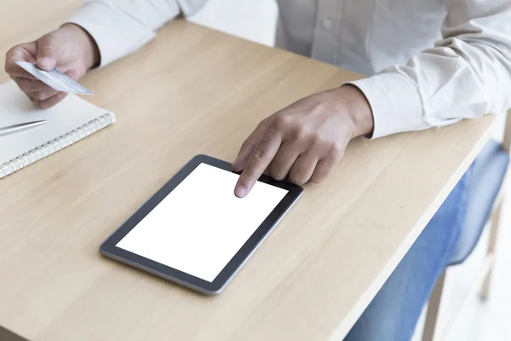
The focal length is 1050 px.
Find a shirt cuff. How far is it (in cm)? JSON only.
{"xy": [393, 103], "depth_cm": 112.5}
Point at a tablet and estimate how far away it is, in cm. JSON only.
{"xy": [200, 225], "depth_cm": 101.5}
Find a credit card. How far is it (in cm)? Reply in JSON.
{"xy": [55, 79], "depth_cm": 112.9}
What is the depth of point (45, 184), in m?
1.07
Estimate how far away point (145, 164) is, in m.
1.09
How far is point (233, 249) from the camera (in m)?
0.99
